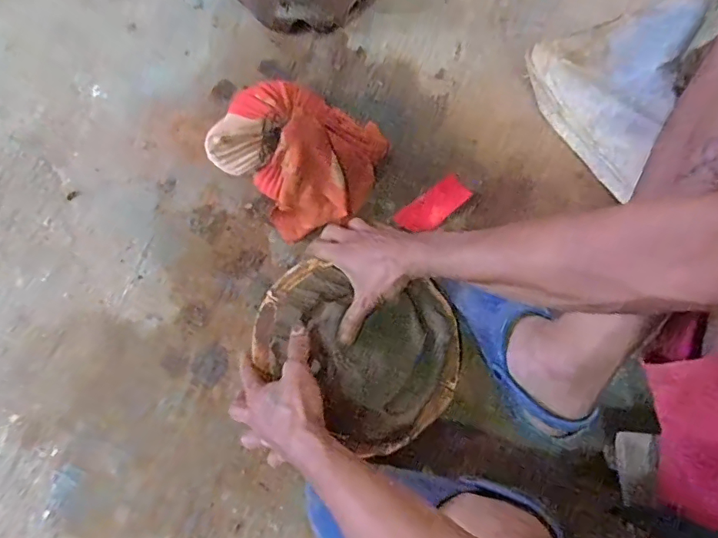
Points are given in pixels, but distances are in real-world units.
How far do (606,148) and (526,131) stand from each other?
4.50 inches

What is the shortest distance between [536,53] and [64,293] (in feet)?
2.471

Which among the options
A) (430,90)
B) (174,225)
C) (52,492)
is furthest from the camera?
(430,90)

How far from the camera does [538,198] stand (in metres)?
0.663

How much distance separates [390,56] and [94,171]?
47.1cm

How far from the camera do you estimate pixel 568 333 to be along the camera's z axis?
1.555 feet

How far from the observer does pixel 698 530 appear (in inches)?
14.50

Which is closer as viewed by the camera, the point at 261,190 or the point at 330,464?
the point at 330,464

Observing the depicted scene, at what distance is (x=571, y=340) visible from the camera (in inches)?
18.48

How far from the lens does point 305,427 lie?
1.366ft

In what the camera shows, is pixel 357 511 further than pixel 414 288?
No

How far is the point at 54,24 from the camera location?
0.750 metres

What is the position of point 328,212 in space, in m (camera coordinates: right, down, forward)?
(-0.040, -0.074, 0.627)

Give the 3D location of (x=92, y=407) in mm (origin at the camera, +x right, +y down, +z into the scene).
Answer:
(-316, 165, 563)

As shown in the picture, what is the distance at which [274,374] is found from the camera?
53.3 cm

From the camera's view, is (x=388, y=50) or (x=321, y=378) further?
(x=388, y=50)

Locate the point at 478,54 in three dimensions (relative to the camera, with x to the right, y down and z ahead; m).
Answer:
(0.188, -0.337, 0.755)

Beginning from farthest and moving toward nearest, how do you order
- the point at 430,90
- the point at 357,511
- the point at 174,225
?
the point at 430,90 > the point at 174,225 > the point at 357,511

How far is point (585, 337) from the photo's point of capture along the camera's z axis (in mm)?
460

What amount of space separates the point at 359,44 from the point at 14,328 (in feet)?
2.064

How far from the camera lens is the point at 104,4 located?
0.774 m

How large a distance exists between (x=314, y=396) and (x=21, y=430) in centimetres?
36.7

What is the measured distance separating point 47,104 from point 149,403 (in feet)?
1.567
